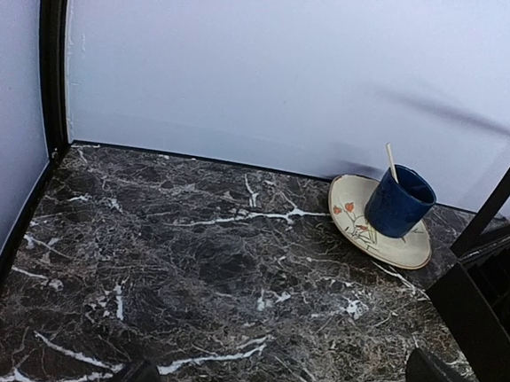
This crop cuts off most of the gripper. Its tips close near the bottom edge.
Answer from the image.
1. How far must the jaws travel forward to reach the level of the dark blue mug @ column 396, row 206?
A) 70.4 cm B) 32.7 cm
B
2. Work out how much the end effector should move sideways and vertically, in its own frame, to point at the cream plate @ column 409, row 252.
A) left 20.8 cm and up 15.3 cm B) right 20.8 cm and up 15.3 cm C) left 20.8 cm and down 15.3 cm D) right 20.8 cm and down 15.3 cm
D
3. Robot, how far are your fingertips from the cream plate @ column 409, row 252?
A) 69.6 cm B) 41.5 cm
B
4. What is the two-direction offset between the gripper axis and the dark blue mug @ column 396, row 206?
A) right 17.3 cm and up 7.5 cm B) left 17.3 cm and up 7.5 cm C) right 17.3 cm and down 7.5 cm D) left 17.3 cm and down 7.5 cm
C
